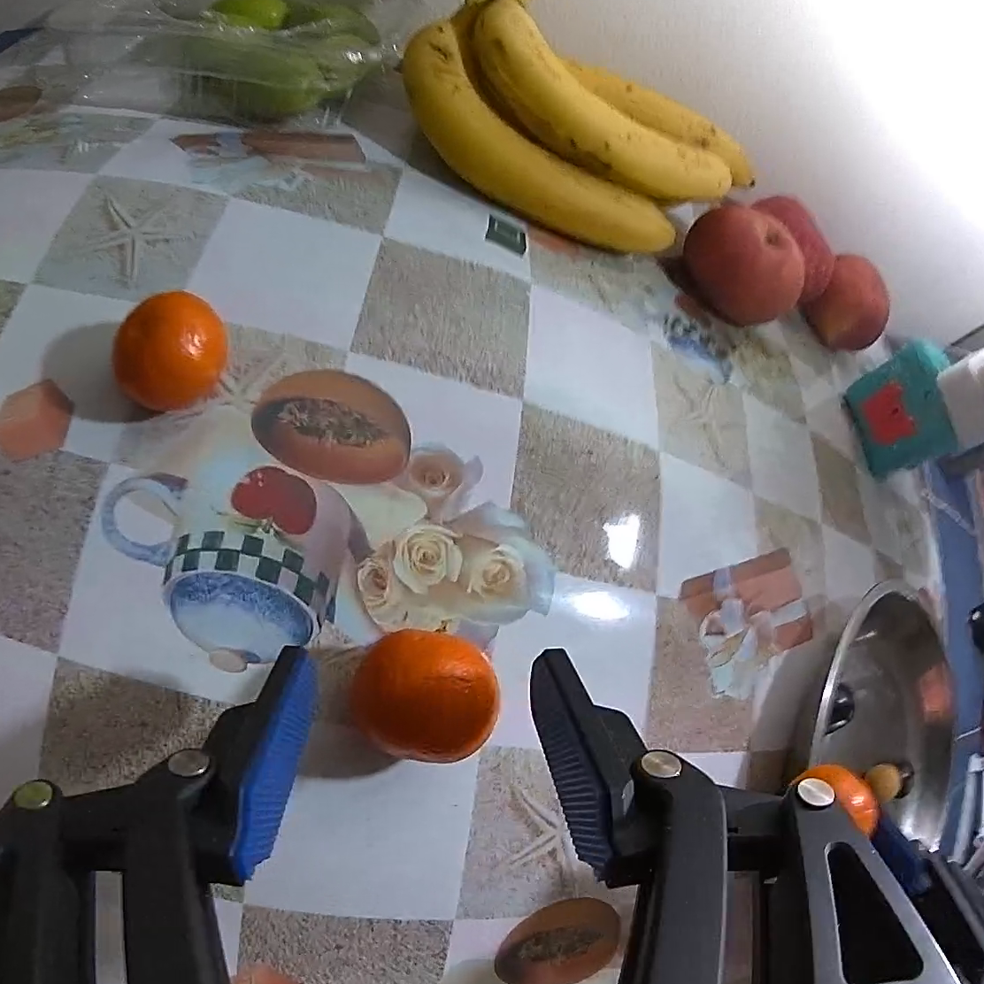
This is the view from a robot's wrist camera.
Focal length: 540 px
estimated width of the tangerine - 39 mm
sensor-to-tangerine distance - 125 mm
